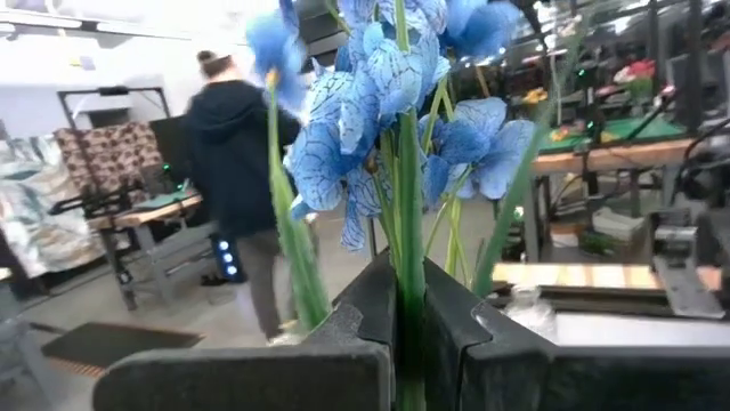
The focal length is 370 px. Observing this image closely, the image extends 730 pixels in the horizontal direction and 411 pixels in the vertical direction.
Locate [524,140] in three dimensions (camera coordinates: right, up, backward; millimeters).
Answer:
(56, 25, -133)

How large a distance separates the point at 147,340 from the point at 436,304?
10.615 ft

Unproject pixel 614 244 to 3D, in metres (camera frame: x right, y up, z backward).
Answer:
(1.336, -0.195, -1.994)

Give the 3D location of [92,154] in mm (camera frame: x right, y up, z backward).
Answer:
(-2603, 513, -3450)

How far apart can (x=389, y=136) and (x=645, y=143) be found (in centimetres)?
200.4

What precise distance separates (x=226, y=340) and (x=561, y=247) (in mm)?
2238

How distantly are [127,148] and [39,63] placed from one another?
106.5 cm

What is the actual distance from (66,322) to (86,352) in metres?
0.935

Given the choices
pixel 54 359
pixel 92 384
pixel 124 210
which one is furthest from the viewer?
pixel 124 210

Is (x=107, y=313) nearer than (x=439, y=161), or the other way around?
(x=439, y=161)

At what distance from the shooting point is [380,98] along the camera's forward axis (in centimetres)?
9.7

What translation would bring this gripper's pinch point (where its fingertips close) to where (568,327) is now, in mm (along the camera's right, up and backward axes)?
(293, -160, -447)

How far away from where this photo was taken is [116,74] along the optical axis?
3.818 meters

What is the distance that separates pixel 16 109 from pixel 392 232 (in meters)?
4.653

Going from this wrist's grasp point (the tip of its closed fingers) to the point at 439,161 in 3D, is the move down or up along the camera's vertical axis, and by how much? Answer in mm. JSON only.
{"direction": "up", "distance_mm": 35}

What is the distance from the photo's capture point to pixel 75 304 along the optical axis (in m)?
3.794

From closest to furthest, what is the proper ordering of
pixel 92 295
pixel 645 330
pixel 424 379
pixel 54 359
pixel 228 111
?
pixel 424 379
pixel 645 330
pixel 228 111
pixel 54 359
pixel 92 295

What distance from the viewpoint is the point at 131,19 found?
3.852 m

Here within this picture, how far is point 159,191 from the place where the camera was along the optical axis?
357.9cm

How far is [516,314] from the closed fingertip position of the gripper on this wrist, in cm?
41.6

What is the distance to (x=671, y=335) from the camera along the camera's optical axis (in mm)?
493

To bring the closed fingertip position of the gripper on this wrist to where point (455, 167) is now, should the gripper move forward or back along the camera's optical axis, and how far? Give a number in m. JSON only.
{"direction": "forward", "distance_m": 0.020}

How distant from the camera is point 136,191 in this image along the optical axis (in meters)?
3.425

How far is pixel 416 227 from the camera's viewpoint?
0.099 meters

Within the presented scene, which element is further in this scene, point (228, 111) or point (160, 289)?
point (160, 289)

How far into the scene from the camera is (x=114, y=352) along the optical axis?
2.633m

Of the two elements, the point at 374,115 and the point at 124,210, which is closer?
the point at 374,115
